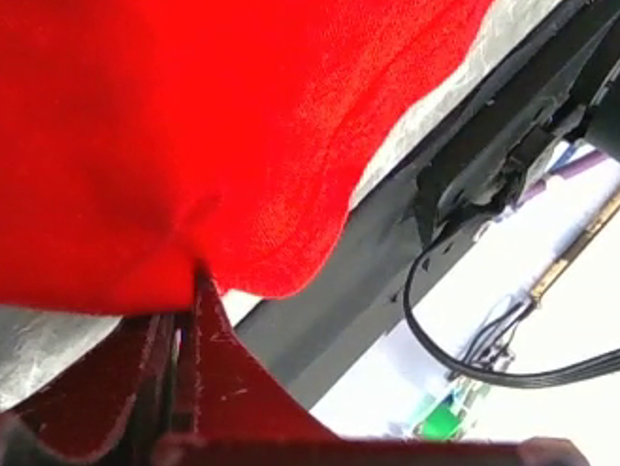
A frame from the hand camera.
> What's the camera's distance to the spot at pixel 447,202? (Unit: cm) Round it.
About 24 centimetres from the camera.
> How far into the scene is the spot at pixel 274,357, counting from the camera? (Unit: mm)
233 millimetres or so.
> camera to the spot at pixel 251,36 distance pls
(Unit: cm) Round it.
Around 12 centimetres.
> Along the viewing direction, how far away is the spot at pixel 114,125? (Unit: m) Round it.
Approximately 0.10 metres.
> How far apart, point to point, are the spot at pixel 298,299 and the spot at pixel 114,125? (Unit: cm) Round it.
Best guess: 12 centimetres.
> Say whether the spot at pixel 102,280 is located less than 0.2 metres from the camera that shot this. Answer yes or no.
yes
